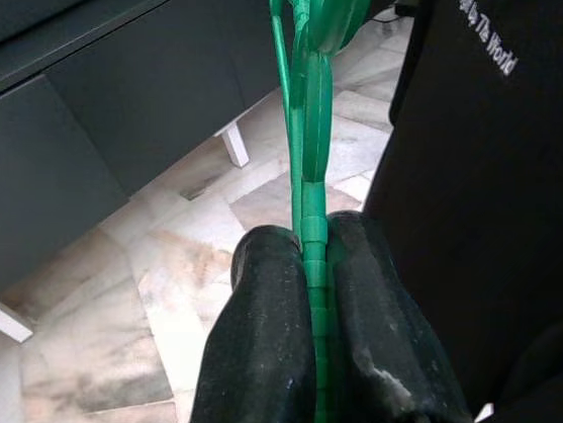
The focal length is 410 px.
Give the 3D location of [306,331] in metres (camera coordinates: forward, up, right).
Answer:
(0.063, -0.018, 0.004)

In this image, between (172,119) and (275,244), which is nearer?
(275,244)

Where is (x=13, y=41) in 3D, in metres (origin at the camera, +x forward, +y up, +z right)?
(0.764, 0.315, -0.498)

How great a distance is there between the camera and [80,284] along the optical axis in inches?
41.91

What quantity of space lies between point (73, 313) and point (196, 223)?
1.237 ft

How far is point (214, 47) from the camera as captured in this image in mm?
901

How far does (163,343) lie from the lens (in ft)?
2.971

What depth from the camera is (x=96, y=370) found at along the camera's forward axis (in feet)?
2.934

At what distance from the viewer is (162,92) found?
0.863 m

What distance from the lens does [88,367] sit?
0.904 m

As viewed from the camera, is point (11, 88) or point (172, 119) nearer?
point (11, 88)

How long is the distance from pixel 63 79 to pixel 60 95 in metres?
0.029

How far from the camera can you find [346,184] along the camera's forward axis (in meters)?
1.110

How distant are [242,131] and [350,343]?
133.3 cm

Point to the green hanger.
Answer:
(309, 179)

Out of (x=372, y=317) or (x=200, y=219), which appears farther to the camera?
(x=200, y=219)

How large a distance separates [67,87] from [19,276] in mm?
389

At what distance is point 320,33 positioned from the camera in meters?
0.078
